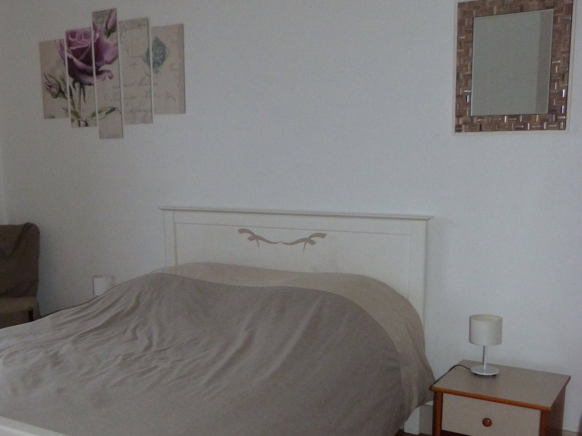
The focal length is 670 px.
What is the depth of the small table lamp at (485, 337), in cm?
296.2
